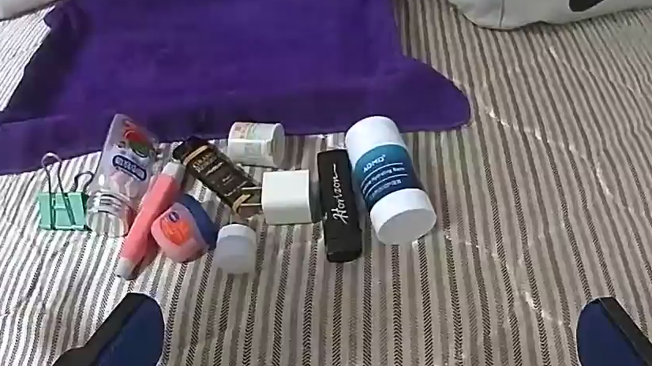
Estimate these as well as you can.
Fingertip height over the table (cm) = 12.7
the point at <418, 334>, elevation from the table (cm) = 0.0
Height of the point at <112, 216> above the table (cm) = 1.9
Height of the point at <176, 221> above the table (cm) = 1.8
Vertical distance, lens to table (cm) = 24.9
